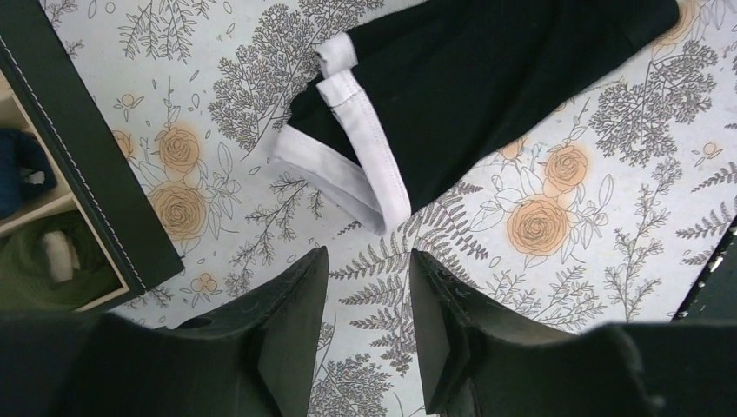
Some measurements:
<question>Tell me the along-axis distance from the gripper's tips to the blue garment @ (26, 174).
[a] 34 millimetres
[b] 72 millimetres</question>
<answer>[b] 72 millimetres</answer>
<question>Sideways distance, fingertips to the blue garment?
[a] right by 196 millimetres
[b] left by 196 millimetres</question>
<answer>[b] left by 196 millimetres</answer>
